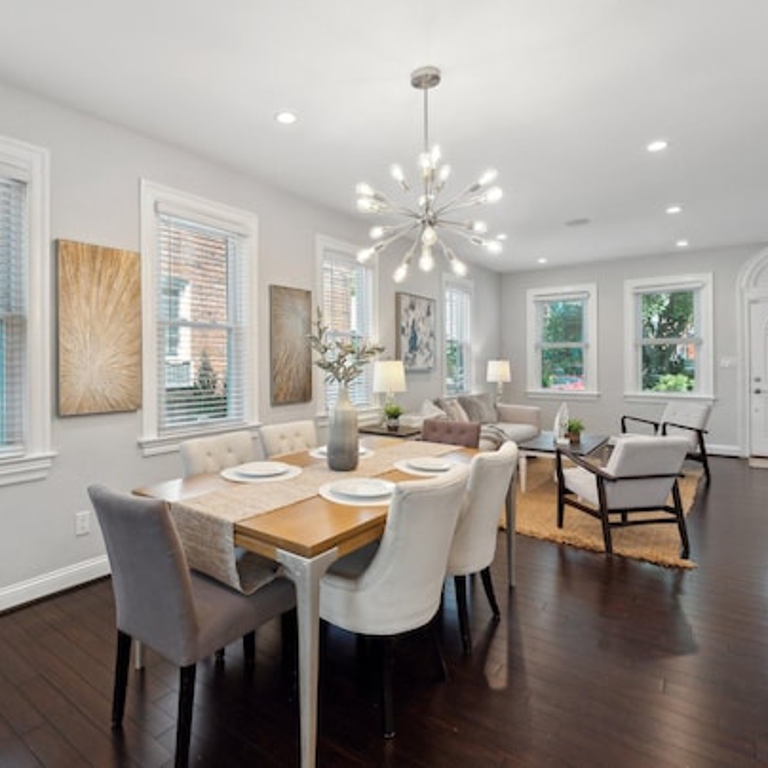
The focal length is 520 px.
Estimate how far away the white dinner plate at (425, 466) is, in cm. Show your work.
Opposite edges: (401, 462), (457, 464)
Physical size: about 28.6 cm
Apparent size = sqrt((457 - 401)^2 + (464 - 462)^2) = 56 px
Distance from the camera = focal length * physical size / apparent size = 520 * 28.6 / 56 = 265.6 cm
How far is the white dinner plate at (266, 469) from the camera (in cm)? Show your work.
Opposite edges: (236, 472), (290, 468)
Physical size: about 27.2 cm
Apparent size = sqrt((290 - 236)^2 + (472 - 468)^2) = 54 px
Distance from the camera = focal length * physical size / apparent size = 520 * 27.2 / 54 = 261.9 cm
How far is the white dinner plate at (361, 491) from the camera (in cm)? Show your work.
Opposite edges: (318, 491), (394, 491)
Physical size: about 31.5 cm
Apparent size = 394 - 318 = 76 px
Distance from the camera = focal length * physical size / apparent size = 520 * 31.5 / 76 = 215.5 cm
